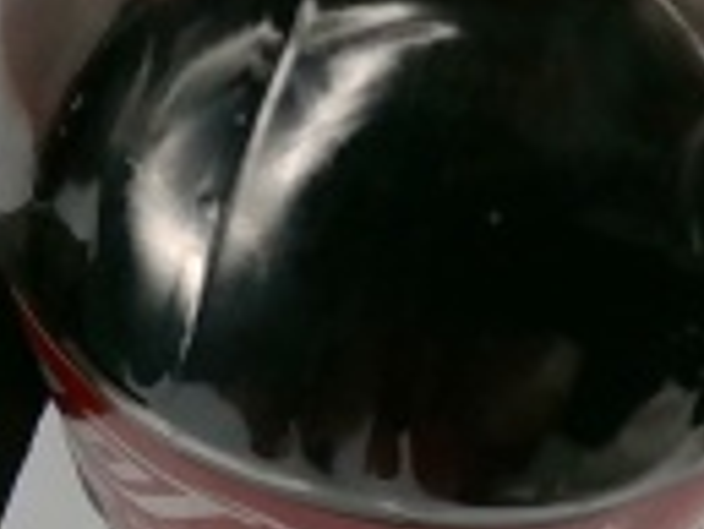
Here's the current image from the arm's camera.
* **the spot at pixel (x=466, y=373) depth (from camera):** 7.1cm
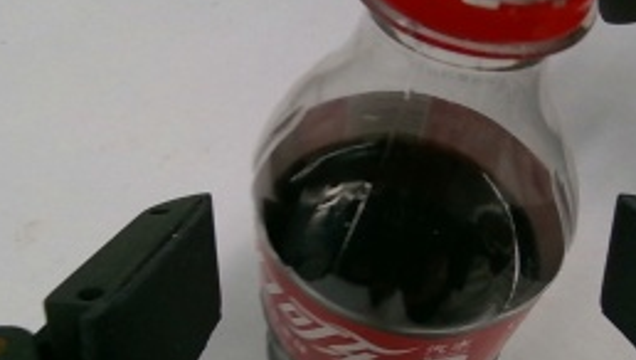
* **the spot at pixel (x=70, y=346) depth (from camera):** 7.2cm
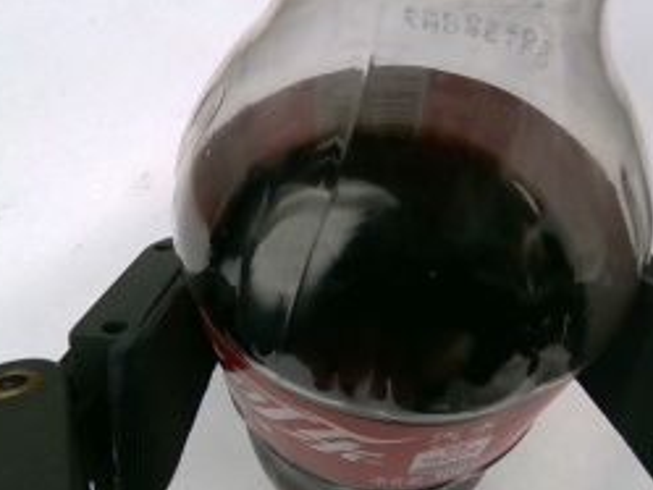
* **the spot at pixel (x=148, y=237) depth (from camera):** 23.8cm
